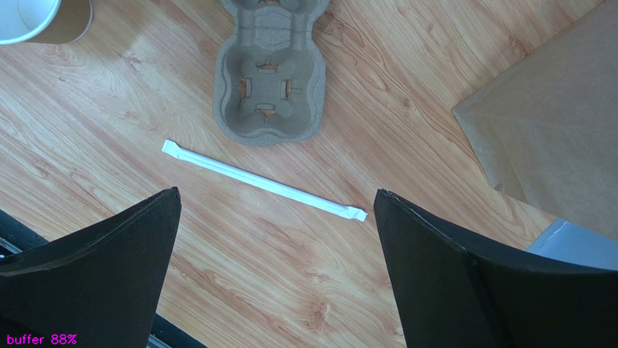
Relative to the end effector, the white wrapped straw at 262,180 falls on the left.
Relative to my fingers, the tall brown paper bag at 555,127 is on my right.
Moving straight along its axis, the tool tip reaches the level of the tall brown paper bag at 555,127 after 107 millimetres.
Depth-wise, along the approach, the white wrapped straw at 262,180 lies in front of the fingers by 134 millimetres.
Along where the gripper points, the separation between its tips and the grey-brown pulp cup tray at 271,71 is 207 millimetres.
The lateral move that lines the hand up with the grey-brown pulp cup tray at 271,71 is 7 millimetres left.
